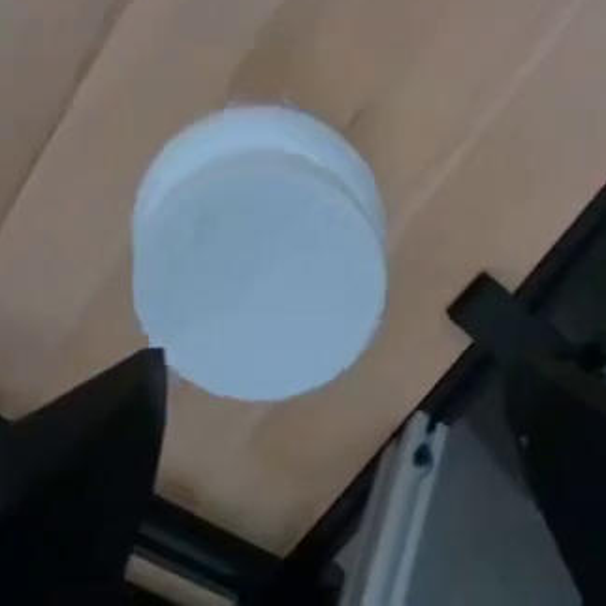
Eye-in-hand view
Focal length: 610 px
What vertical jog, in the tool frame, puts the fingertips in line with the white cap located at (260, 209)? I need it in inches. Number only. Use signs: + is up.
0.9
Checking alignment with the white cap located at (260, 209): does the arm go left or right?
left
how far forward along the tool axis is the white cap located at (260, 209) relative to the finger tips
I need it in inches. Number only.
1.1
